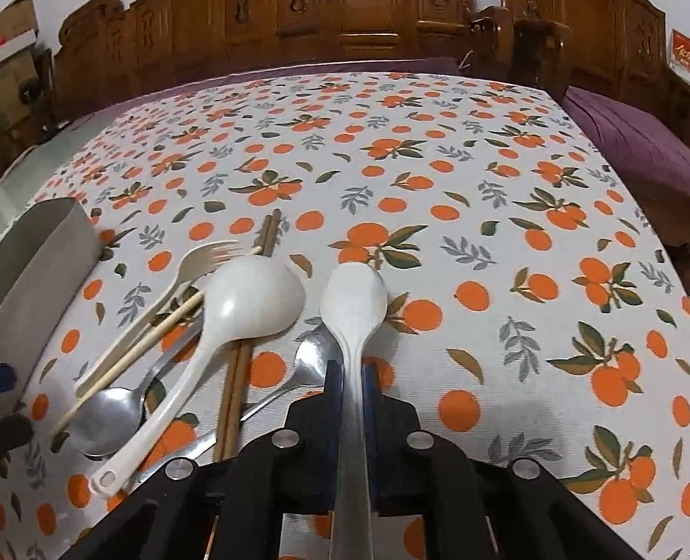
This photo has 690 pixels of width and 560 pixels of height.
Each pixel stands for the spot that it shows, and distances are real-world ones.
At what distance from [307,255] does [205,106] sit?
427 mm

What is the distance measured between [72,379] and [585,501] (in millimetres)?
306

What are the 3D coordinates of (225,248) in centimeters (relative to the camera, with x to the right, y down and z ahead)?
(-8.5, -2.3, 23.4)

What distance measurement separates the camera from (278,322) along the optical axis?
176 mm

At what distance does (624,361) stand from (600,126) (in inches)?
27.09

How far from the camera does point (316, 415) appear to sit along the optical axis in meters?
0.089

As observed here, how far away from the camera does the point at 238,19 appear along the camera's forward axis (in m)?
0.965

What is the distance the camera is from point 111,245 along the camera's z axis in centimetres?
25.8

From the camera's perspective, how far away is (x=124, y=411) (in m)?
0.153

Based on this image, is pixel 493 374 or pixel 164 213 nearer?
pixel 493 374

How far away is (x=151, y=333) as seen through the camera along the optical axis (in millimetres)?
186

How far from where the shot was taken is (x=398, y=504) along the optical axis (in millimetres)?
64

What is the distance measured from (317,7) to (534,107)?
946 mm

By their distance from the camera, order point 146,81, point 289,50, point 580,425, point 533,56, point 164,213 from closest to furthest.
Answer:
1. point 580,425
2. point 164,213
3. point 533,56
4. point 289,50
5. point 146,81

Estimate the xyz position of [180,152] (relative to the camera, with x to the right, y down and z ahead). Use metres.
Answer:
(-0.201, -0.157, 0.363)

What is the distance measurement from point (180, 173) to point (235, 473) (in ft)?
1.116

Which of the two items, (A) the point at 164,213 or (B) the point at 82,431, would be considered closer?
(B) the point at 82,431

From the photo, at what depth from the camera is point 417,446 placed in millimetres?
75

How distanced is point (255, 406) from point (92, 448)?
10.8cm

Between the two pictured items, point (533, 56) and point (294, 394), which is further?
point (533, 56)

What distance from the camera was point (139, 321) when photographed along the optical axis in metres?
0.194

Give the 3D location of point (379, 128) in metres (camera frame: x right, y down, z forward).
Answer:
(0.037, -0.163, 0.342)

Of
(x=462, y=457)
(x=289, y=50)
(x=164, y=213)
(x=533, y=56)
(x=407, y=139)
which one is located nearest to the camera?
(x=462, y=457)
